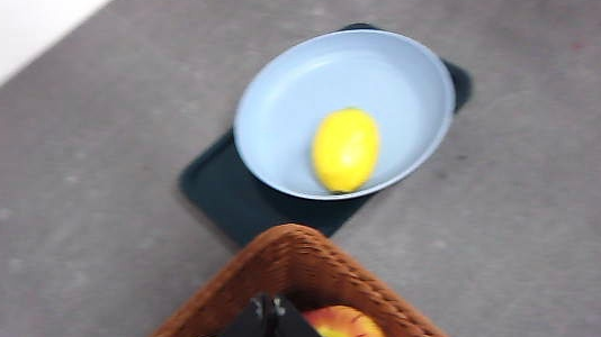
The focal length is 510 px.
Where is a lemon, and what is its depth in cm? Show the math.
Location: (347, 140)
Edges: (346, 108), (346, 191)
Size in the image = 191 - 108 = 83 px
Actual size ≈ 7.4 cm
Depth = focal length · actual size / size in the image = 510 · 7.4 / 83 = 45.5 cm
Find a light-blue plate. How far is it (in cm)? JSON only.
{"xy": [385, 73], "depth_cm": 52.5}
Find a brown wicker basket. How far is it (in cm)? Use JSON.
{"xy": [289, 261], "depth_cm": 40.7}
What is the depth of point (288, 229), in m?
0.395
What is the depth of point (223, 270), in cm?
39.5
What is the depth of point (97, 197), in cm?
54.8
